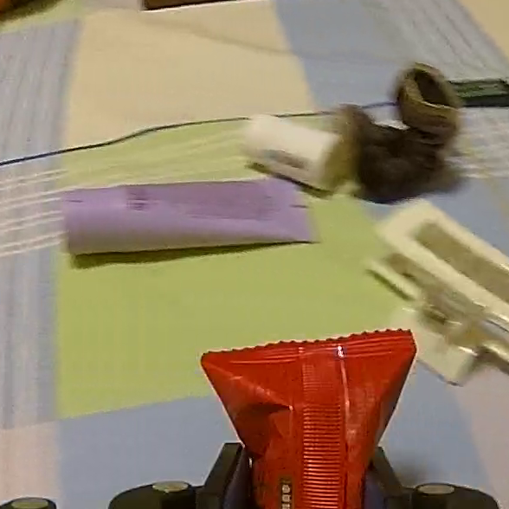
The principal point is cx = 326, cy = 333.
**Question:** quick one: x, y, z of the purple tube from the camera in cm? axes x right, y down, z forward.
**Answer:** (-5.1, -3.6, 27.2)

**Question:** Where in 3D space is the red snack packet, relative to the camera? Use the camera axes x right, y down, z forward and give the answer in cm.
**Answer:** (0.0, 3.1, 13.8)

